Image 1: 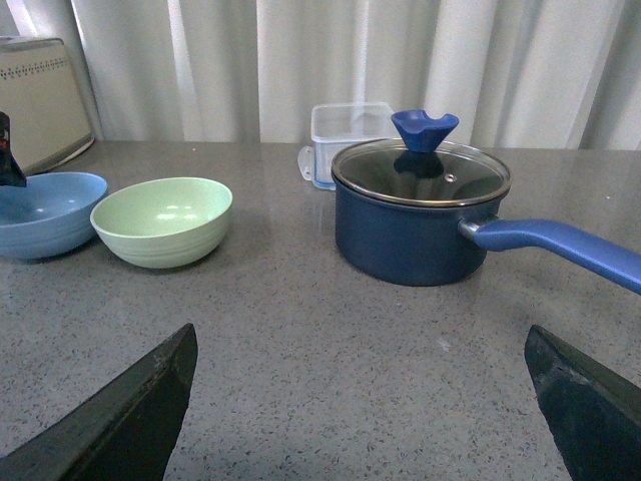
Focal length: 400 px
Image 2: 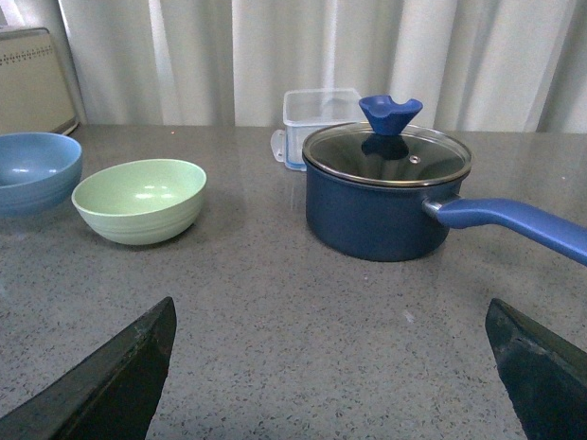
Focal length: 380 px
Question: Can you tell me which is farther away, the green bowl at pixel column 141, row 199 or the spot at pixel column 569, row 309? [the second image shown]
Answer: the green bowl at pixel column 141, row 199

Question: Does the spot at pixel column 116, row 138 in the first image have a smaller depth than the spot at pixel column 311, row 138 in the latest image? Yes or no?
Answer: no

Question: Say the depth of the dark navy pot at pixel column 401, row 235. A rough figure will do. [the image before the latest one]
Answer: roughly 34 centimetres

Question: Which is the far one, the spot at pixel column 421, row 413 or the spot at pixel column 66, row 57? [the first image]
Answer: the spot at pixel column 66, row 57

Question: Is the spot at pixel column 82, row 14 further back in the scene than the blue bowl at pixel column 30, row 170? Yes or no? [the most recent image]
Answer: yes

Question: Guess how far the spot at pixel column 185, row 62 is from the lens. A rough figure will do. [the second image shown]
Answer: roughly 71 centimetres

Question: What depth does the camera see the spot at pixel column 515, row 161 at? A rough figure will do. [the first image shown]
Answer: roughly 67 centimetres

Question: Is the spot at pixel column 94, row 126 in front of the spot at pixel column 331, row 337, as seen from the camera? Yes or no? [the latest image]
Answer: no

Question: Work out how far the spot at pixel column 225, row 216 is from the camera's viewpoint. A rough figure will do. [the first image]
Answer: roughly 39 centimetres

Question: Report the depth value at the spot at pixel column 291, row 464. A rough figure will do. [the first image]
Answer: roughly 23 centimetres

